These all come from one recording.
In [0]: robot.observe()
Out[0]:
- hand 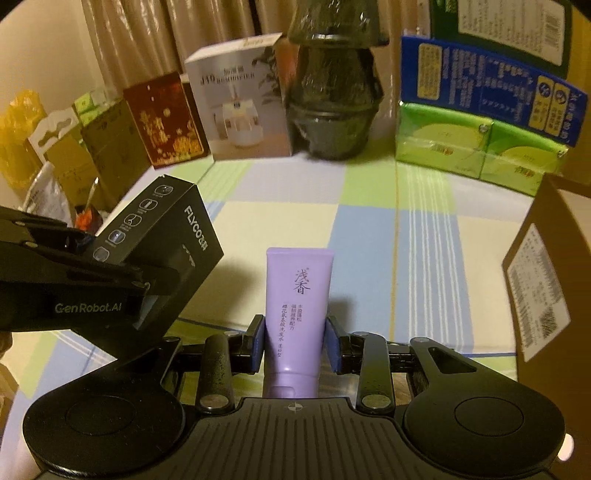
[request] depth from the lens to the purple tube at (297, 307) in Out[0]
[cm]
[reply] around 13.8 centimetres
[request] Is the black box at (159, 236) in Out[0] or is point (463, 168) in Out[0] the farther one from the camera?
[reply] point (463, 168) in Out[0]
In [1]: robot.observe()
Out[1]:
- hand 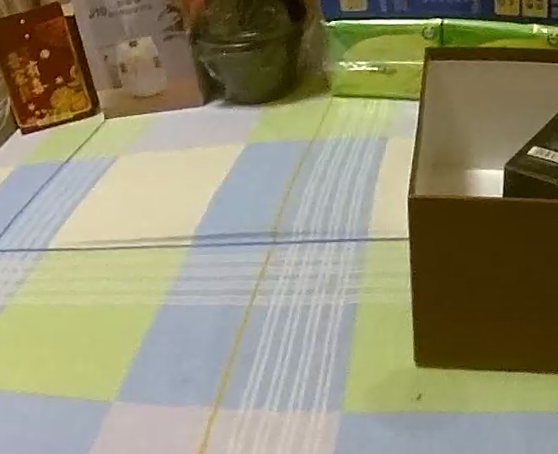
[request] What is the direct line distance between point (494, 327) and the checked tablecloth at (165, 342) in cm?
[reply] around 22.0 centimetres
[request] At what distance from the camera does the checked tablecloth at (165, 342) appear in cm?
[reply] around 42.6 centimetres
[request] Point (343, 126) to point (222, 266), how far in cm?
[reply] around 24.7 centimetres
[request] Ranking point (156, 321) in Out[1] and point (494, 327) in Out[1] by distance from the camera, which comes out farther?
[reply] point (156, 321) in Out[1]
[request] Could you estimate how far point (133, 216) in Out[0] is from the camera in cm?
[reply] around 16.8 centimetres
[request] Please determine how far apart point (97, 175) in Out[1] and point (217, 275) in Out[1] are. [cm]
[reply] around 25.7 centimetres
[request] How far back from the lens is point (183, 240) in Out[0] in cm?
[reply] around 19.0 centimetres
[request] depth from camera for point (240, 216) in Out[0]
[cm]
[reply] around 33.4 centimetres
